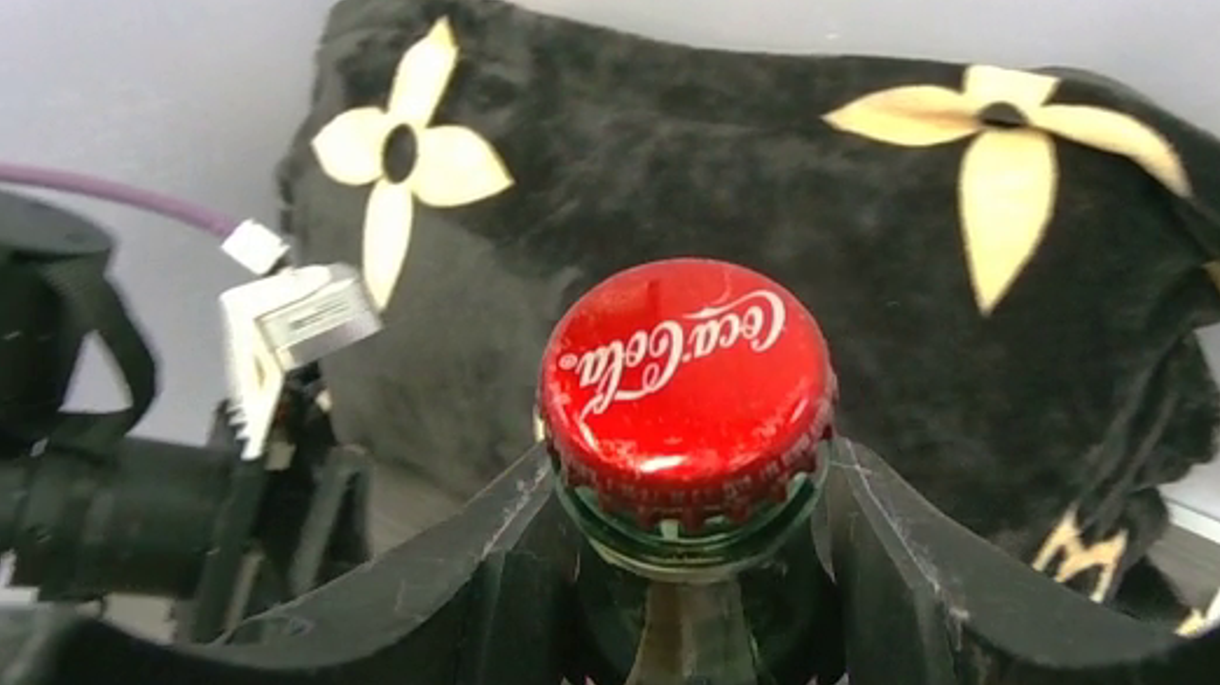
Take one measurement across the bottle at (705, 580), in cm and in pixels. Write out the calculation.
Actual span ≈ 3.4 cm
Edge pixels: (577, 589), (826, 573)
Span in the image = √((826 − 577)² + (589 − 573)²) = 250 px
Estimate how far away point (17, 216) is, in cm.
28.3
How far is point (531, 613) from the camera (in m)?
0.111
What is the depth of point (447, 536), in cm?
10.0
